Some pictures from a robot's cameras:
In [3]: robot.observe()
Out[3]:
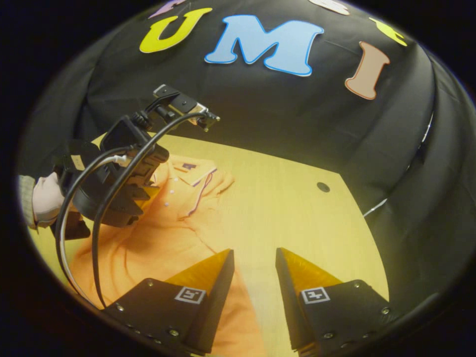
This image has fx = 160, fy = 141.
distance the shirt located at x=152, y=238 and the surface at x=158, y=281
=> 21.0 centimeters
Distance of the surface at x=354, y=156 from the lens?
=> 54.1 centimeters
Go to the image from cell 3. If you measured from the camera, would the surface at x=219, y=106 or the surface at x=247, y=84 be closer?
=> The surface at x=247, y=84
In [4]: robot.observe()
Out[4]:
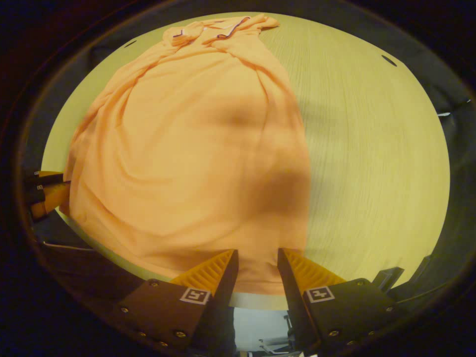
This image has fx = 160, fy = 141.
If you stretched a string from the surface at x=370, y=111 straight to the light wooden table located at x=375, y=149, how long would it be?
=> 5.8 centimeters
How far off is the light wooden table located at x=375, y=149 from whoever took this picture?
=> 12.1 centimeters
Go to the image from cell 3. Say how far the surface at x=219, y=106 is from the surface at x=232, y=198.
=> 37.2 centimeters
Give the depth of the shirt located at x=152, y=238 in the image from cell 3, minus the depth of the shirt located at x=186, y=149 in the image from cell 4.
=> 10.8 centimeters
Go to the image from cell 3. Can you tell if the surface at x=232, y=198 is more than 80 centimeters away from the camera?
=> No
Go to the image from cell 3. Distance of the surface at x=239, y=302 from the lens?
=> 17.2 centimeters
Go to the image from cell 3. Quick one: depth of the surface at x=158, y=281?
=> 6.8 centimeters
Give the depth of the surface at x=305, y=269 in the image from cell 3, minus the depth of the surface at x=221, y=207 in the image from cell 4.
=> -3.5 centimeters
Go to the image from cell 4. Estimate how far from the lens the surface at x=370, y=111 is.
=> 12.6 centimeters
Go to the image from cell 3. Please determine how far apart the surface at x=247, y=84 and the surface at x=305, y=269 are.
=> 55.5 centimeters
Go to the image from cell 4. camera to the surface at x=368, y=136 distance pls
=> 12.3 centimeters
